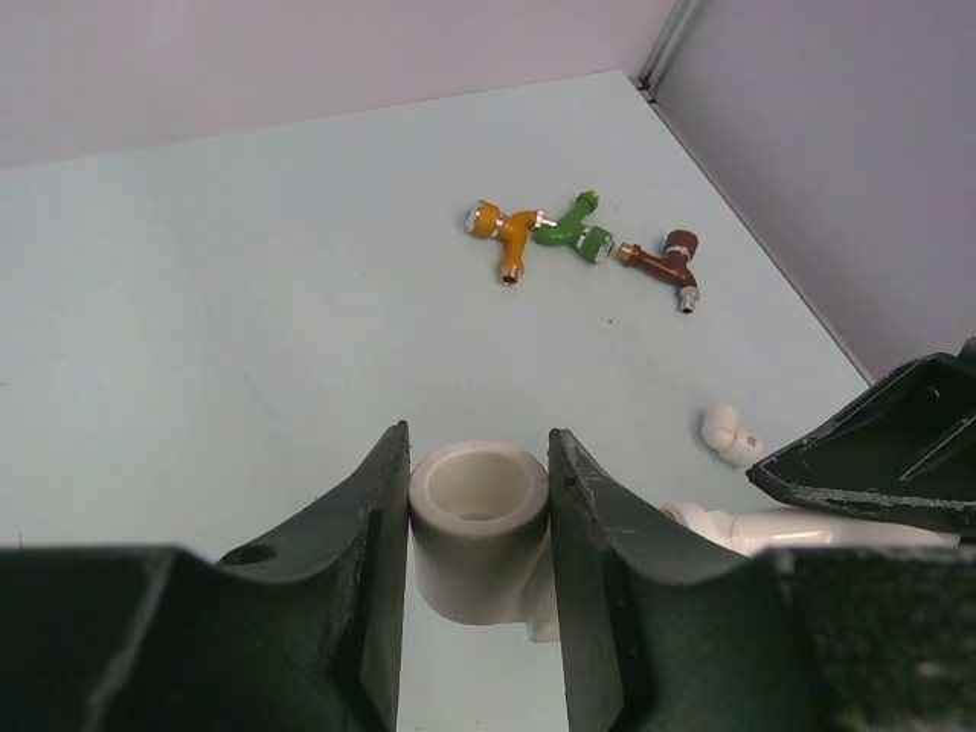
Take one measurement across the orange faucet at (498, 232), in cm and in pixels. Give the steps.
Actual span ≈ 7.3 cm
Opposite edges: (468, 214), (524, 249)
Span in pixels = √((524 − 468)² + (249 − 214)²) = 66 px
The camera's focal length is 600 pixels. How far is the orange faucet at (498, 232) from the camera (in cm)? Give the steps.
Depth = focal length × actual span ÷ span in pixels = 600 × 7.3 ÷ 66 = 66.4 cm
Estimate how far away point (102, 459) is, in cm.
49.0
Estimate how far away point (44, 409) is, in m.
0.497
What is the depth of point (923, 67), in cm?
62.8
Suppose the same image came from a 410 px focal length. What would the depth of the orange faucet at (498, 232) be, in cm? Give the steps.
Depth = focal length × actual span ÷ span in pixels = 410 × 7.3 ÷ 66 = 45.3 cm
